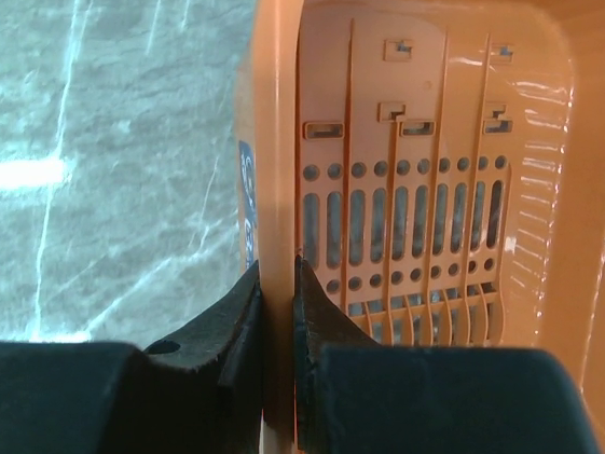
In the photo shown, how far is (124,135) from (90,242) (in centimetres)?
7.1

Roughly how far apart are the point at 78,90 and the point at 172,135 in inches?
2.36

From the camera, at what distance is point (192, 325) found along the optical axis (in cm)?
8.9

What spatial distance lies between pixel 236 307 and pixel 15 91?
230mm

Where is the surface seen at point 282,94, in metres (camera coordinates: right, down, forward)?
(-0.005, -0.031, 0.099)

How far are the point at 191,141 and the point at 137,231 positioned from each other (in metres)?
0.068

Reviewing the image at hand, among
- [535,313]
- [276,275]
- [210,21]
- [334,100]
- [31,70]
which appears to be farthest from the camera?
[535,313]

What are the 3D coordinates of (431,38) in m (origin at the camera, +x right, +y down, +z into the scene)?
(0.071, -0.104, 0.231)

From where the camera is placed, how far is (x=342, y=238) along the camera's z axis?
24.3 cm

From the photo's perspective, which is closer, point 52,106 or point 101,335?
point 52,106

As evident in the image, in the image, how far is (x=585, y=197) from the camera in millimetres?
269

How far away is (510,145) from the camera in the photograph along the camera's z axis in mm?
269

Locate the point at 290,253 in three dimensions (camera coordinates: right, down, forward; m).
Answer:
(-0.003, 0.007, 0.111)

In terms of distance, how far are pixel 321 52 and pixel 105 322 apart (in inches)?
8.48

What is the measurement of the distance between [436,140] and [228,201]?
0.139 m

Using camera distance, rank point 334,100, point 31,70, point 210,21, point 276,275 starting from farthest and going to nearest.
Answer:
point 210,21, point 31,70, point 334,100, point 276,275

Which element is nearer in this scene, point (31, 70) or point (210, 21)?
point (31, 70)

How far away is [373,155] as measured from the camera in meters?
0.237

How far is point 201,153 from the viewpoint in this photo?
10.94 inches

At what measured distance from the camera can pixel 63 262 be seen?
10.35 inches

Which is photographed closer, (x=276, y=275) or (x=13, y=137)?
(x=276, y=275)

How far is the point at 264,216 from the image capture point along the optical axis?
0.358ft

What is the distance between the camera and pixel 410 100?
0.236m
